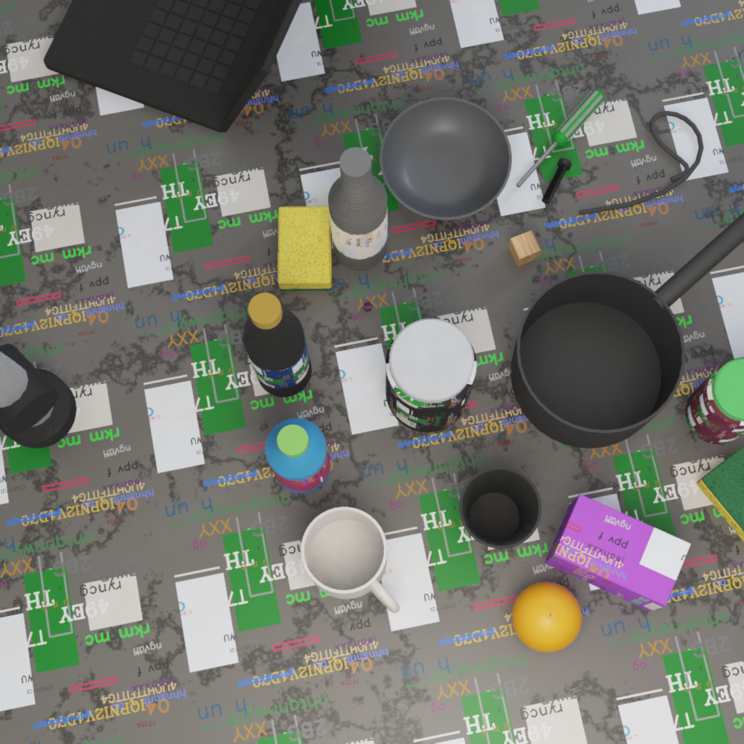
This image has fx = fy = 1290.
Operator: Judging from the image, how far is the mug at pixel [347, 555] from the sponge at pixel [304, 248] in cm? Use a full sentence.
Robot: A straight line from the mug at pixel [347, 555] to the sponge at pixel [304, 248] would be 33 cm long.
Operator: Can you estimate how far the bottle at pixel [358, 213] is from pixel [85, 81] in cm? Use a full sentence.
Robot: distance from pixel [85, 81] to the bottle at pixel [358, 213] is roughly 41 cm
Operator: Quick one: depth of the sponge at pixel [304, 248] in cm? Use a full sentence.
Robot: The depth of the sponge at pixel [304, 248] is 140 cm.
